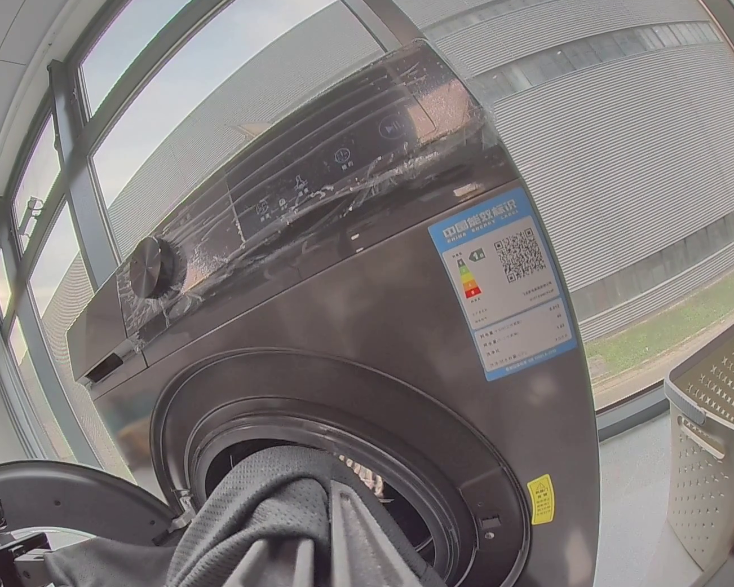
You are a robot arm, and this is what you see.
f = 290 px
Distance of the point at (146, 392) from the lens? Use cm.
about 26.6 cm
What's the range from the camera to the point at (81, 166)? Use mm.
about 1074 mm
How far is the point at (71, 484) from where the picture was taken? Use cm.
about 19.4 cm
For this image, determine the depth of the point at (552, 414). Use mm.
about 183 mm
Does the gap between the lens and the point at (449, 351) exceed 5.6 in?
yes
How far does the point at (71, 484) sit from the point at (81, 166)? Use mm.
about 1748 mm
